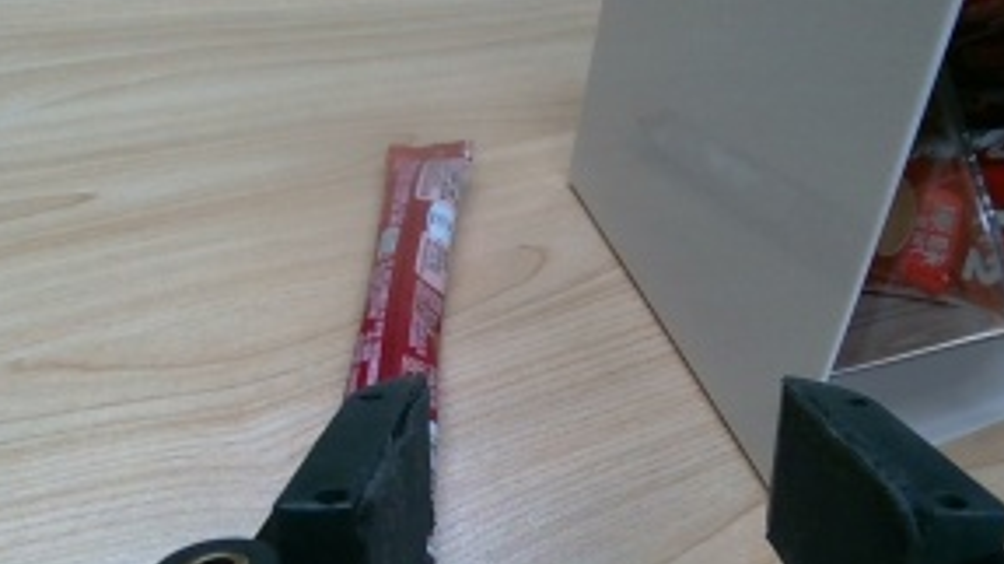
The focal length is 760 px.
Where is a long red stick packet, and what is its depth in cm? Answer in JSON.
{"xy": [414, 260], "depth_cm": 20.8}
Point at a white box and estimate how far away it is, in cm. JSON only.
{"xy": [757, 166], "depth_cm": 16.1}
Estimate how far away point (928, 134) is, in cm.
12.7
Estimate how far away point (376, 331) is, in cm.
19.5
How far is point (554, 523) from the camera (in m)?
0.174
